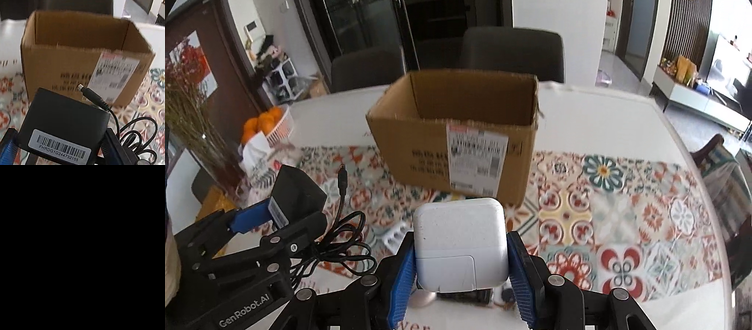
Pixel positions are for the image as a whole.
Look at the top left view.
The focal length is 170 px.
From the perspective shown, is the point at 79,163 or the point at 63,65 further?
the point at 63,65

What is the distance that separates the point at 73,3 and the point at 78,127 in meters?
0.79

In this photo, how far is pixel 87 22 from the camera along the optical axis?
15.20 inches

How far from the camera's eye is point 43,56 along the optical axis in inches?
10.90

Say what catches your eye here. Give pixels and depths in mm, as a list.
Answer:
- open cardboard box (83, 55): 277 mm
- black power adapter (64, 121): 102 mm

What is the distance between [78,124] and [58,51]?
0.19 m

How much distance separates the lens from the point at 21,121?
33.6 cm

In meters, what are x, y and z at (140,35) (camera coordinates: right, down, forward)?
(0.126, -0.100, 0.344)

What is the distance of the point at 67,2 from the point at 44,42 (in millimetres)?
455

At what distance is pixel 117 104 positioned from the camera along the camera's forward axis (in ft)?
1.26

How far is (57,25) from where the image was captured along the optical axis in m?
0.39

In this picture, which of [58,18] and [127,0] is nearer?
[58,18]

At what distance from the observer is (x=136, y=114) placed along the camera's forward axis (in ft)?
1.29

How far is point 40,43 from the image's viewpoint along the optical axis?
1.395 feet

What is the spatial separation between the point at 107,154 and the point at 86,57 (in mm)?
202

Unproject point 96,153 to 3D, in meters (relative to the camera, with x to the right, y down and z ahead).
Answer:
(0.010, 0.045, 0.100)

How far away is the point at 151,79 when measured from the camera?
48.5 centimetres

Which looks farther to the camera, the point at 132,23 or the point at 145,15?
the point at 145,15
